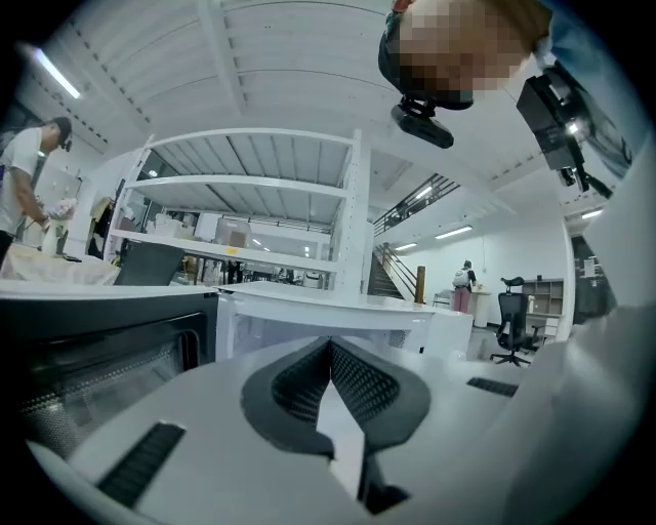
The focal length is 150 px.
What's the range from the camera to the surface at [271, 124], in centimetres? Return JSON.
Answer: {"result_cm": 140.0}
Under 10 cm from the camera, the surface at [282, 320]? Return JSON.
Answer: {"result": false}
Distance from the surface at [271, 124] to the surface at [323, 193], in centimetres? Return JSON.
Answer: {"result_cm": 150.3}
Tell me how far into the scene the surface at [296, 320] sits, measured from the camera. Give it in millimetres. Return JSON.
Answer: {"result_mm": 192}
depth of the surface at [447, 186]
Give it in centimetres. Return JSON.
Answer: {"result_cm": 281.6}
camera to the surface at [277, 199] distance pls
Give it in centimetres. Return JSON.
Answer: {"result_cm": 100.4}
